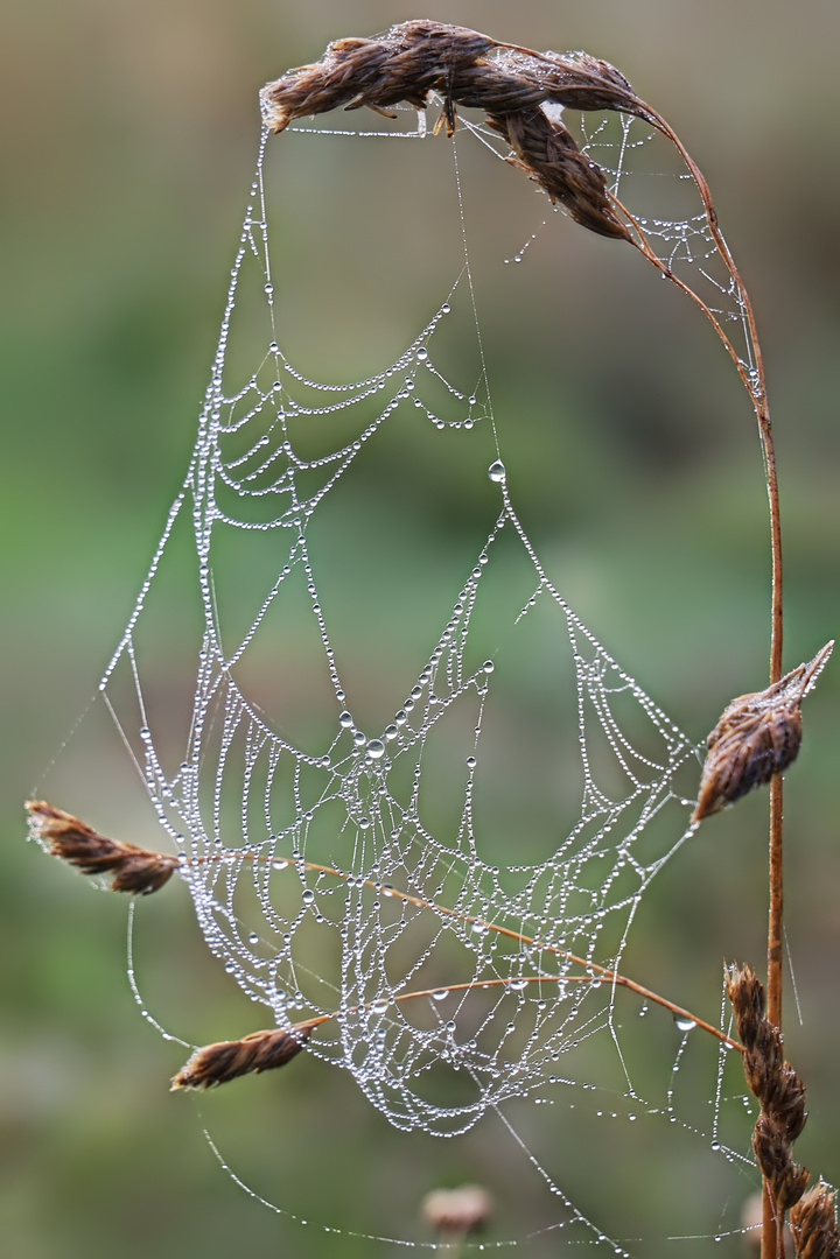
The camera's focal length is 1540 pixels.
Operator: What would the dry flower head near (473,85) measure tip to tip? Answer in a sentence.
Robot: The actual length of the dry flower head near (473,85) is close to 1.3 inches.
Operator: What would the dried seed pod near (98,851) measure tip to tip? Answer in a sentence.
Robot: The actual length of the dried seed pod near (98,851) is close to 0.6 inches.
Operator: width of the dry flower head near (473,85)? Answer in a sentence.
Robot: Side to side, the width of the dry flower head near (473,85) is about 0.4 inches.
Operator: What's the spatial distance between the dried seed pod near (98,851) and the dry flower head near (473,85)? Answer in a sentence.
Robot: Taking depth into account, the dried seed pod near (98,851) and the dry flower head near (473,85) are 3.1 inches apart.
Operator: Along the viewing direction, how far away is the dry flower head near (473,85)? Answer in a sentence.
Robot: The dry flower head near (473,85) has a depth from the camera of 5.5 inches.
